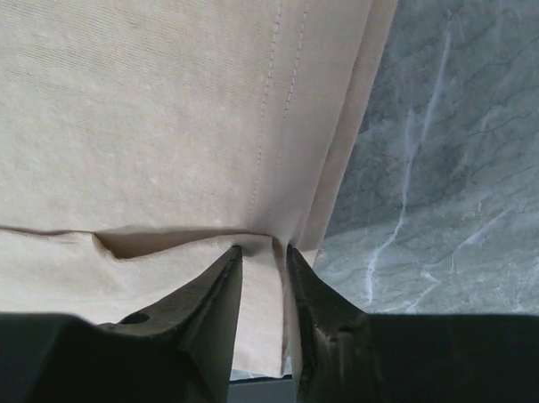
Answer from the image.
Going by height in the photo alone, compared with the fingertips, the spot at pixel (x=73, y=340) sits lower.
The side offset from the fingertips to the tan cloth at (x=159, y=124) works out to 3.4 cm to the left.
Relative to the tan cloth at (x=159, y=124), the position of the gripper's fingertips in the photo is lower.
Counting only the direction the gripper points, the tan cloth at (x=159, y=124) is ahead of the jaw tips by 1.7 cm.
